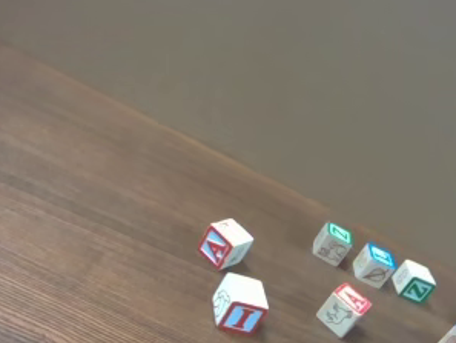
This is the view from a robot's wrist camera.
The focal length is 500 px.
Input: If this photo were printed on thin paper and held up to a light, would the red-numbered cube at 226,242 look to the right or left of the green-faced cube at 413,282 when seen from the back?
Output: Right
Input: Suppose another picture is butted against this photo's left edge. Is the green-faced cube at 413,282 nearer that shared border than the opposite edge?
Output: No
